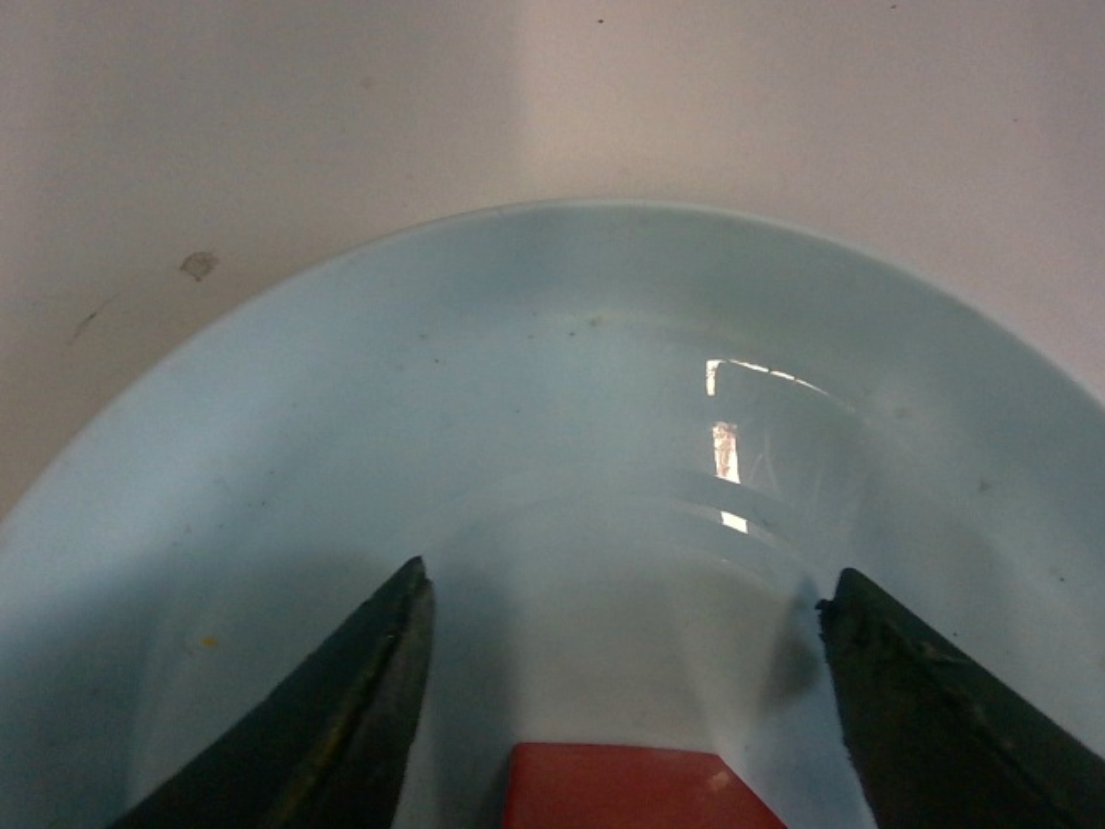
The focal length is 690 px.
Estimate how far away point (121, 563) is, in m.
0.096
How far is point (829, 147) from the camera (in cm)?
12.5
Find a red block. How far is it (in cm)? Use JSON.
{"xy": [631, 786], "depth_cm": 9.6}
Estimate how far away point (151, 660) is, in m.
0.099
